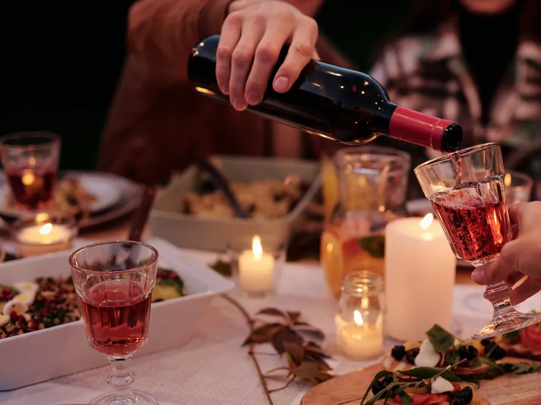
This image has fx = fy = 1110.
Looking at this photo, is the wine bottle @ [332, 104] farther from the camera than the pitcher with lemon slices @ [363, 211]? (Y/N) N
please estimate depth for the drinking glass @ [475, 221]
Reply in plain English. 99.3 cm.
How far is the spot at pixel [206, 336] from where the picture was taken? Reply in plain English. The camera is 119.8 cm from the spot at pixel [206, 336].
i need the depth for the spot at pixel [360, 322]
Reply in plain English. 114.5 cm or so.
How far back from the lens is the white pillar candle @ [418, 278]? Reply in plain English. Depth: 117.7 cm.
